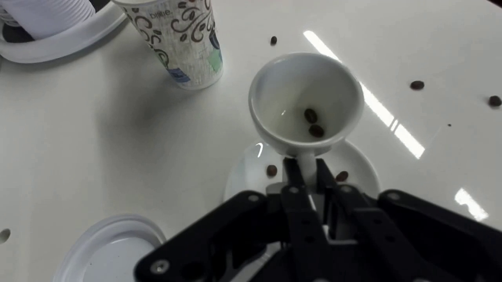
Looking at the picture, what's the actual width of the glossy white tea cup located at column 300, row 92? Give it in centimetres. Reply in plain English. From the image, the width of the glossy white tea cup located at column 300, row 92 is estimated at 6.2 centimetres.
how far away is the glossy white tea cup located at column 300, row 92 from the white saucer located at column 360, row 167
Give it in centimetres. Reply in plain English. Measured point to point, the white saucer located at column 360, row 167 and the glossy white tea cup located at column 300, row 92 are 8.9 centimetres apart.
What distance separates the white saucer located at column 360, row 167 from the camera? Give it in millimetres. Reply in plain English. In this image, the depth of the white saucer located at column 360, row 167 is roughly 232 millimetres.
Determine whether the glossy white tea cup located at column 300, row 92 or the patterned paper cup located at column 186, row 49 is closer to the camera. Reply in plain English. In the depth comparison of the glossy white tea cup located at column 300, row 92 and the patterned paper cup located at column 186, row 49, the closer one is the glossy white tea cup.
